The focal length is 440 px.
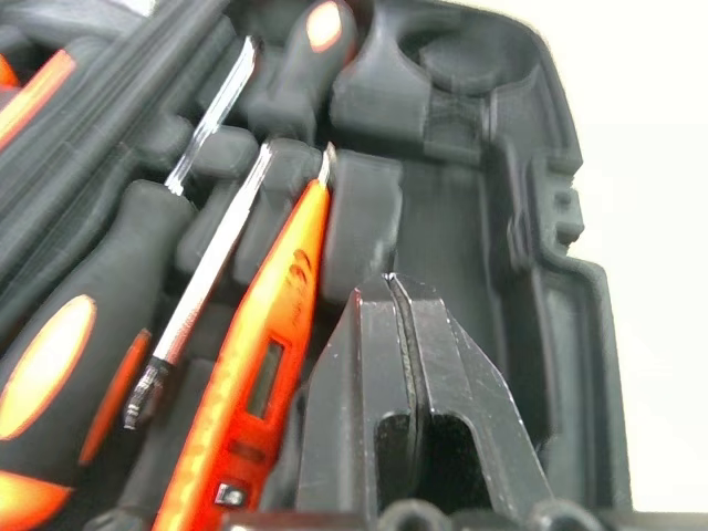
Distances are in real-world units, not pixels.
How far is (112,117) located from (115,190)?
0.03 meters

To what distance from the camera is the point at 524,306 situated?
0.11 m

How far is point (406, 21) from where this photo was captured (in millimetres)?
190

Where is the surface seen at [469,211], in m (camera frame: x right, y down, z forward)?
(0.039, -0.019, 0.146)

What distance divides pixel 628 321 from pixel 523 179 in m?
0.06

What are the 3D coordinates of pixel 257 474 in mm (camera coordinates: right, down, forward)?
(-19, 40, 85)

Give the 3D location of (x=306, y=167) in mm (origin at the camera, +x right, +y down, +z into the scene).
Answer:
(-14, -30, 131)

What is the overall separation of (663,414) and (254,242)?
0.12m

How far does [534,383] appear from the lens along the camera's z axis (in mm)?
98

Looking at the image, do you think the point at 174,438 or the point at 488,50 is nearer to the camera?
the point at 174,438

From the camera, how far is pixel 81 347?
0.296 feet

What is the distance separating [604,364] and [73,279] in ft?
0.39

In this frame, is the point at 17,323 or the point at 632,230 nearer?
the point at 17,323

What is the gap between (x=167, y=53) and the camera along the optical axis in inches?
6.00

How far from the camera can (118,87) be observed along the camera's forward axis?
0.454ft

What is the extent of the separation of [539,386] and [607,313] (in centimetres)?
2.4

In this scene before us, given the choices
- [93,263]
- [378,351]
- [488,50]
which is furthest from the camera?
[488,50]

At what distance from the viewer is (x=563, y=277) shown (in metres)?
0.11

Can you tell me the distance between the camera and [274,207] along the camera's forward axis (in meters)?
0.12

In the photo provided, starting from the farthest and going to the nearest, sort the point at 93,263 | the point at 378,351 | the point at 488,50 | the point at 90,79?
the point at 488,50 > the point at 90,79 > the point at 93,263 > the point at 378,351

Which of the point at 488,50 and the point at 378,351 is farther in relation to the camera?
the point at 488,50

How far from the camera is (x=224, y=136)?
0.446 feet

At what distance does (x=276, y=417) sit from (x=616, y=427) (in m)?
0.07
